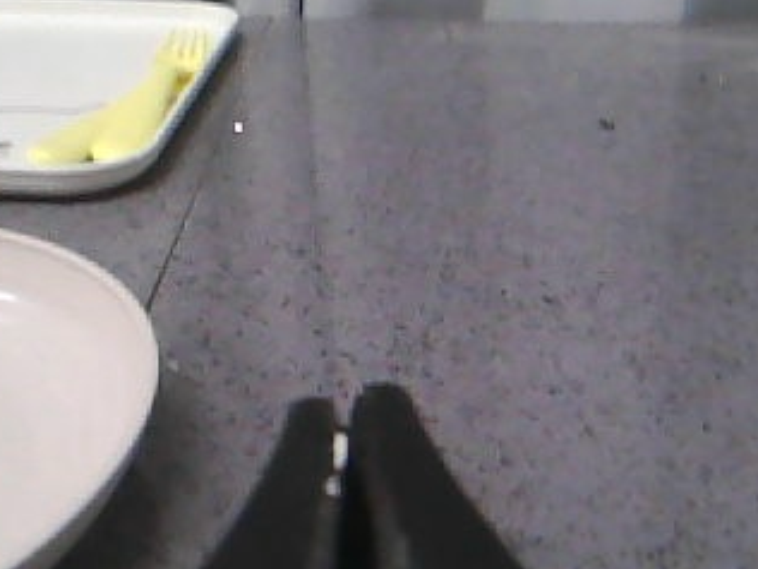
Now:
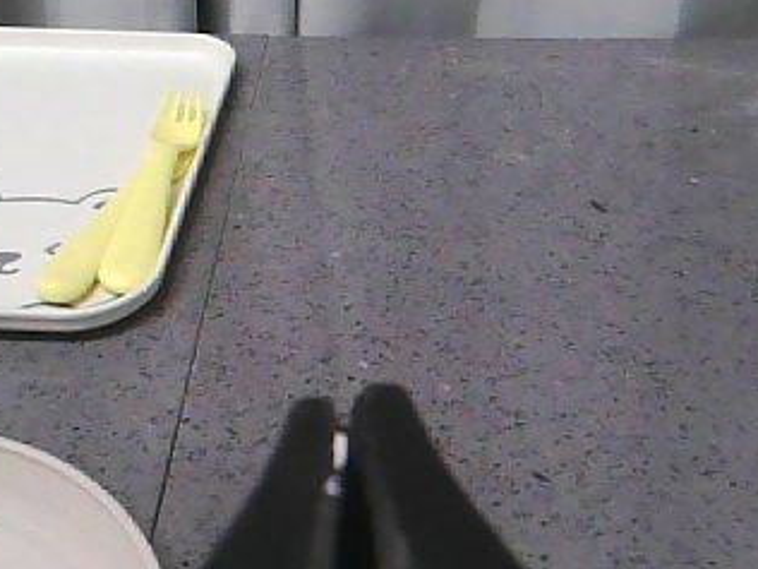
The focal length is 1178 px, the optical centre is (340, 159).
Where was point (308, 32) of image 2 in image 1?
[312, 14]
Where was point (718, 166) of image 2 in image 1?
[729, 101]
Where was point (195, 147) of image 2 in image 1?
[193, 75]
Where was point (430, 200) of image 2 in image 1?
[435, 119]
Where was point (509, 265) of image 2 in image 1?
[516, 160]
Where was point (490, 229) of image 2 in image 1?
[496, 138]
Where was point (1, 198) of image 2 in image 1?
out of view
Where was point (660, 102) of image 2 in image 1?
[668, 60]
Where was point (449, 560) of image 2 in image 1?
on the gripper
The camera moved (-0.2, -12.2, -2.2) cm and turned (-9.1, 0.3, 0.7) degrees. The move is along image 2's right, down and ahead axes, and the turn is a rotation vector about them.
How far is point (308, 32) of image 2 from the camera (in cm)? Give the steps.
In image 1: (312, 14)
Lens distortion: small
Without the rotation = (312, 14) rotated by (9.1, -0.3, -0.7) degrees = (302, -181)
Parallax in y = -181 - 32 = -213 px
Pixels from centre = -181 - 159 = -340 px
Depth = (focal length · move down - pixels from centre · move ahead) / parallax = (1178 · (-12.2) - (-340) · (-2.2)) / (-213) = (-14371.6 - 748) / (-213) = -15119.6 / (-213) = 71.0 cm
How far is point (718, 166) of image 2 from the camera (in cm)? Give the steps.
In image 1: (729, 101)
Lens distortion: small
Without the rotation = (729, 101) rotated by (9.1, -0.3, -0.7) degrees = (728, -94)
Parallax in y = -94 - 166 = -260 px
Pixels from centre = -94 - 159 = -253 px
Depth = (focal length · move down - pixels from centre · move ahead) / parallax = (1178 · (-12.2) - (-253) · (-2.2)) / (-260) = (-14371.6 - 556.6) / (-260) = -14928.2 / (-260) = 57.4 cm
